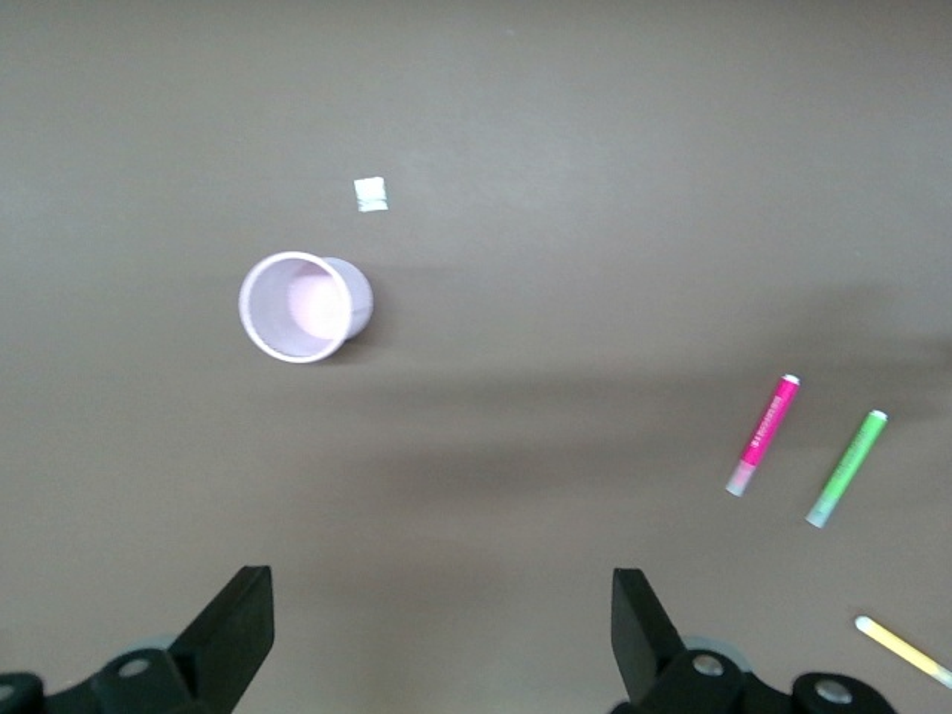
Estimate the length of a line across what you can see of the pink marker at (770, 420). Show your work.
Real span: about 13.1 cm
Edges: (733, 492), (793, 376)
Span in the image = sqrt((793 - 733)^2 + (492 - 376)^2) = 131 px
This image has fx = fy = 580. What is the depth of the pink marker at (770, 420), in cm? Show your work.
Depth = focal length * real span / span in the image = 580 * 13.1 / 131 = 58.0 cm
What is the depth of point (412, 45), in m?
0.521
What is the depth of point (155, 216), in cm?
55.2
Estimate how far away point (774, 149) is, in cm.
53.0
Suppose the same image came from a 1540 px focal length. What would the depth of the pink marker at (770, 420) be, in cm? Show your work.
Depth = focal length * real span / span in the image = 1540 * 13.1 / 131 = 154.0 cm
